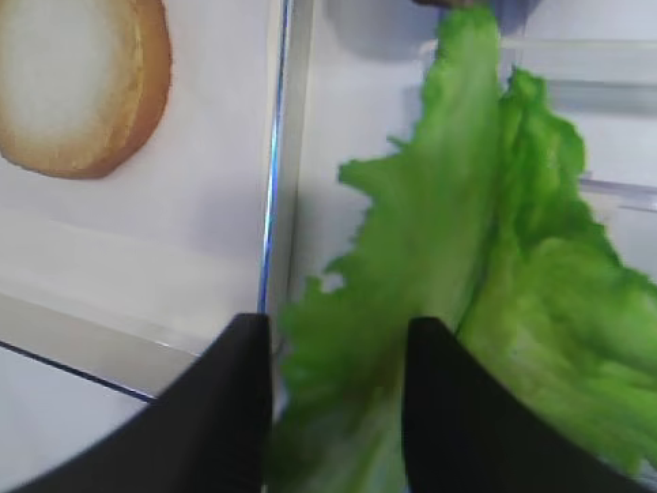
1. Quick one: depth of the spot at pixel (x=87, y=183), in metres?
I'd estimate 0.275 m.
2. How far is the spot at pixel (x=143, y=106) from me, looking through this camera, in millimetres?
It's 237 mm away.
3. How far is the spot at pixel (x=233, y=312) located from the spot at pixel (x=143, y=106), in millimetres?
They're about 81 mm apart.
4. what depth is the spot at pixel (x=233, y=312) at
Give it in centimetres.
24.6 cm.
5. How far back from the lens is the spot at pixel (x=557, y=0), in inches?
The camera is 7.0 in from the spot at pixel (x=557, y=0).
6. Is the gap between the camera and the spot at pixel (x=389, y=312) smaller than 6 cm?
Nope
